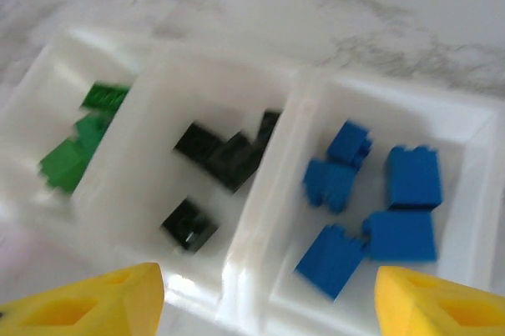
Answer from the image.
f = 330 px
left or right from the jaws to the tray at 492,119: Right.
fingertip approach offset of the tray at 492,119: 11.2 cm.
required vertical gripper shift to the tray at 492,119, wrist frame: Up: 1.2 cm.
